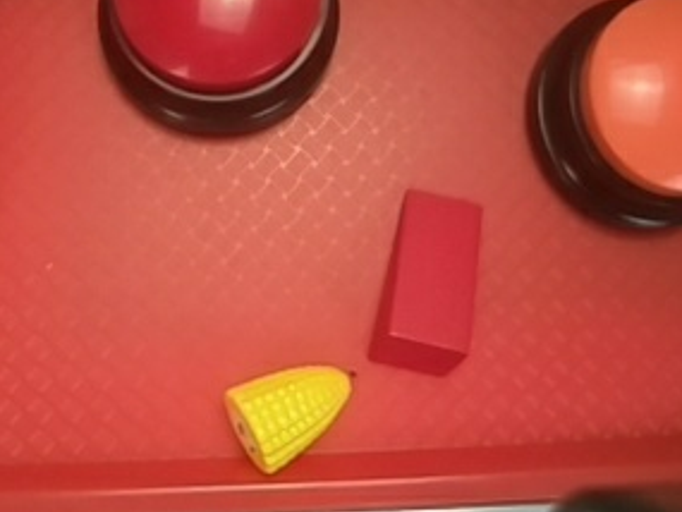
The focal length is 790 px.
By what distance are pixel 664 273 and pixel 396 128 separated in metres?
0.119

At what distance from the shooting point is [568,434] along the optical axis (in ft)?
1.000

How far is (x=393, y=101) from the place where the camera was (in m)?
0.315

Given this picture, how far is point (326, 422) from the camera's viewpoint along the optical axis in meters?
0.279

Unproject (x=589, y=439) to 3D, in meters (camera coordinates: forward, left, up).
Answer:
(0.306, -0.095, -0.069)

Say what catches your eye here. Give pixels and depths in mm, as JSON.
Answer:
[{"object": "orange button", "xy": [678, 92], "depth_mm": 293}]

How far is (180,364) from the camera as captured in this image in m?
0.287

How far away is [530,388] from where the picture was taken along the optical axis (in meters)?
0.305

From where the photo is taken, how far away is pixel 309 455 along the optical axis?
0.288 metres

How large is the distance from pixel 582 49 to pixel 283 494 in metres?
0.192

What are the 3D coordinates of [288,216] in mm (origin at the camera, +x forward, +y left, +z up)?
(302, 19, 15)

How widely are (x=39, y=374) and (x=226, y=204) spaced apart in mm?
94

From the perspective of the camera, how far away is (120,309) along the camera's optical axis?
11.29 inches

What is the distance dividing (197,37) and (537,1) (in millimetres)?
141

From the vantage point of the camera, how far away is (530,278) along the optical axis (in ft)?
1.023
